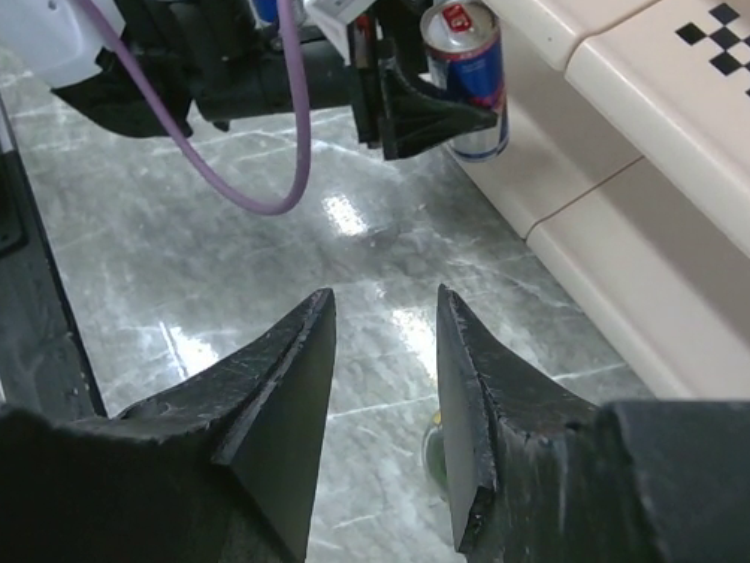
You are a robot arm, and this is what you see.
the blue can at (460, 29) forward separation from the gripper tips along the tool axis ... 266 millimetres.
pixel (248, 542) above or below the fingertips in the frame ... Below.
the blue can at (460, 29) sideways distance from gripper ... Right 40 millimetres.
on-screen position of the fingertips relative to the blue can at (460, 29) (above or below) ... Below.
